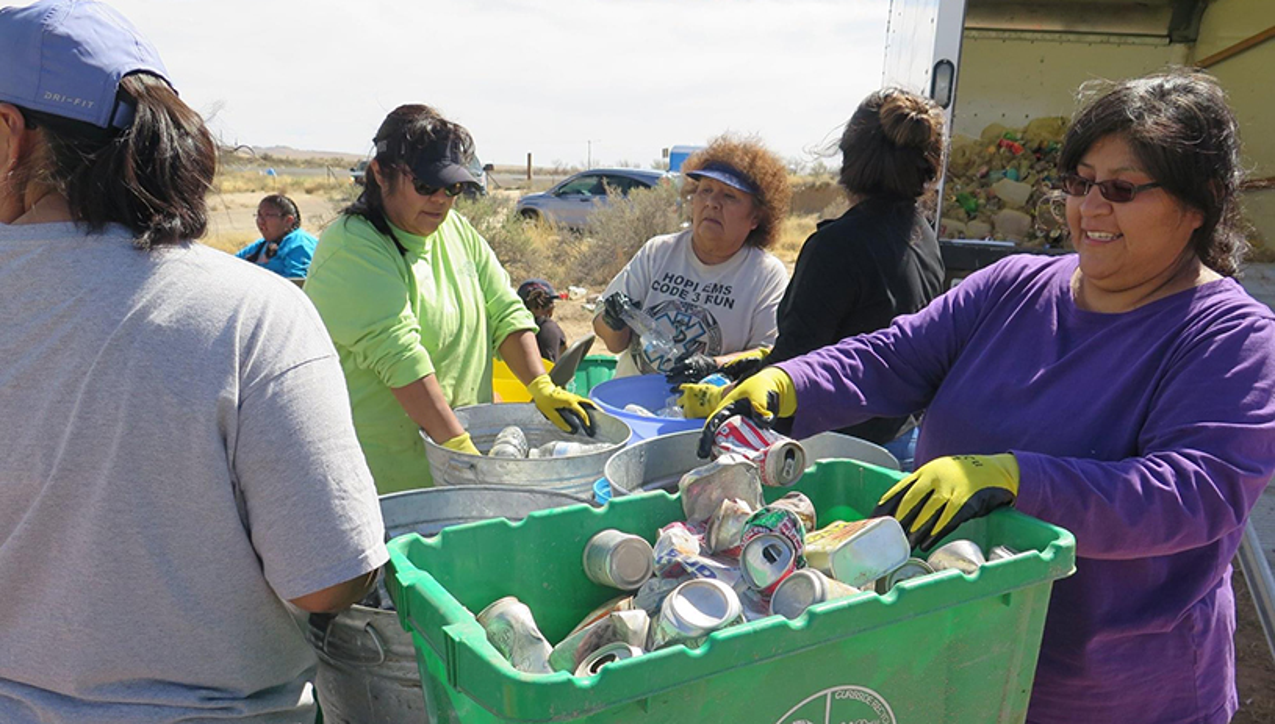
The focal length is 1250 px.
> the crushed aluminum can located at <858, 549> how wide
Roughly 0.07 m.
> Work out how far the yellow rubber glove located at <950, 494> is from the silver can lid located at <701, 607>.
Roughly 0.34 m.
> Which is further into the scene, the silver can lid located at <701, 607> or the galvanized metal tub located at <684, 458>?
The galvanized metal tub.
